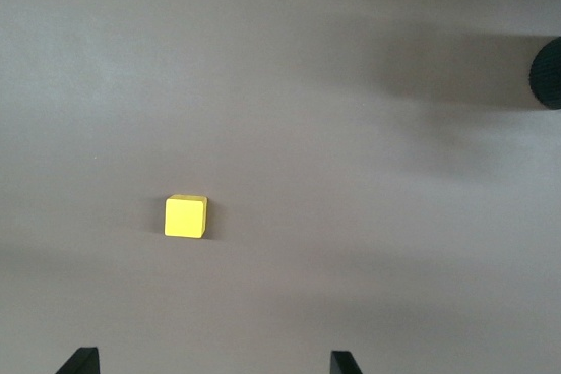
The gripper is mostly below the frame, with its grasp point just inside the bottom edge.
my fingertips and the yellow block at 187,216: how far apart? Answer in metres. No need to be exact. 0.36 m away.
